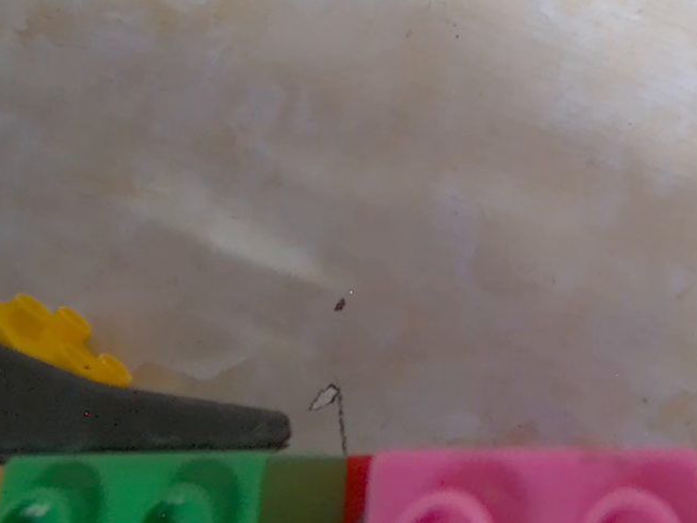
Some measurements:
Operator: Which lies at a shorter distance from the camera: the point at <36, 486> or the point at <368, 69>?
Robot: It looks like the point at <36, 486> is nearer.
Operator: Which lies at a shorter distance from the camera: the point at <441, 515> or the point at <49, 104>?
Robot: It looks like the point at <441, 515> is nearer.
Operator: At what distance from the camera does the point at <185, 114> appear?
Robot: The depth is 0.224 m.
Operator: What is the distance between the point at <246, 271> and the point at <185, 114>, measured point to point?
Robot: The distance is about 0.049 m.
